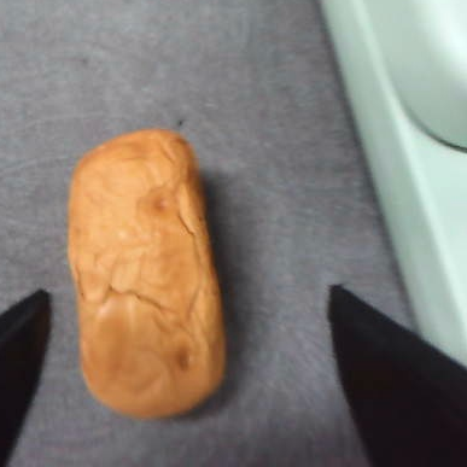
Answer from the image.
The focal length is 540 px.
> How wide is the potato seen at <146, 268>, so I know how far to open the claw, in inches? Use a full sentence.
Edge to edge, the potato seen at <146, 268> spans 1.7 inches.
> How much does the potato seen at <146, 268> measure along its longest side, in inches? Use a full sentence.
At its longest, the potato seen at <146, 268> measures roughly 3.5 inches.
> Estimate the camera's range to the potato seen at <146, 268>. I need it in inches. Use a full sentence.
From the viewpoint of this photo, the potato seen at <146, 268> is 6.4 inches away.
